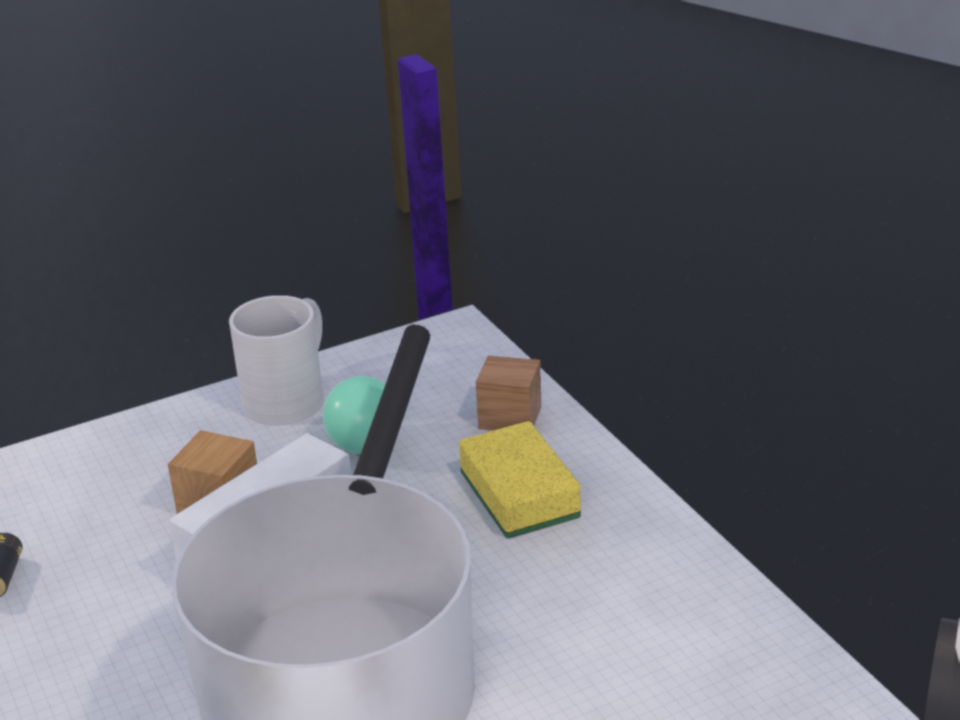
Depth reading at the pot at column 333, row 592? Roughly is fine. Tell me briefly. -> Estimated at 1.2 meters.
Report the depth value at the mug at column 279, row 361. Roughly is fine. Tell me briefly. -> Looks like 1.4 meters.
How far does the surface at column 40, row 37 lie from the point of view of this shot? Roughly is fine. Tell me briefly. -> Its depth is about 4.5 meters.
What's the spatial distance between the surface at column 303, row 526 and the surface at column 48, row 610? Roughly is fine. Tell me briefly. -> Looks like 0.2 meters.
